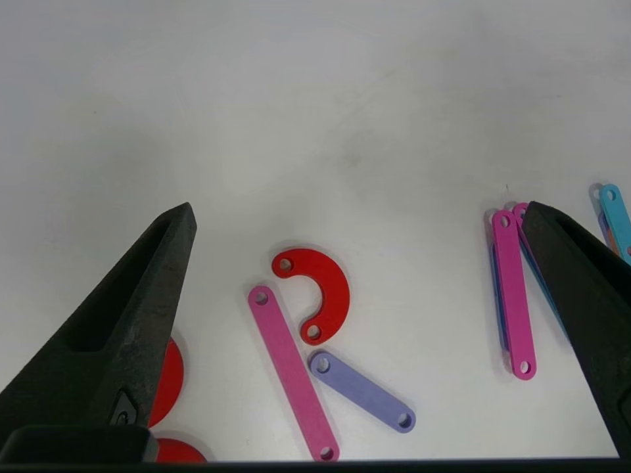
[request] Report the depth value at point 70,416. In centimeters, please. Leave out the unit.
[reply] 6.6
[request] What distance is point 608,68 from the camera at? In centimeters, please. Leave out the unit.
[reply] 38.5
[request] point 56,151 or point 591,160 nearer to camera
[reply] point 56,151
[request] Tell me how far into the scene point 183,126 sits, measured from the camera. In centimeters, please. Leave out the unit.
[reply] 30.3
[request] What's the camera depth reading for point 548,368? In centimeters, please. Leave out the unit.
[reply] 33.0
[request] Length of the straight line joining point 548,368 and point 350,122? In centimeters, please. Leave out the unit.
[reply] 25.0
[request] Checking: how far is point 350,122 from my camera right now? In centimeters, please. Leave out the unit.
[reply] 32.7
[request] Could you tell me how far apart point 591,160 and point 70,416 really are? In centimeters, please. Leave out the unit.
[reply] 42.4
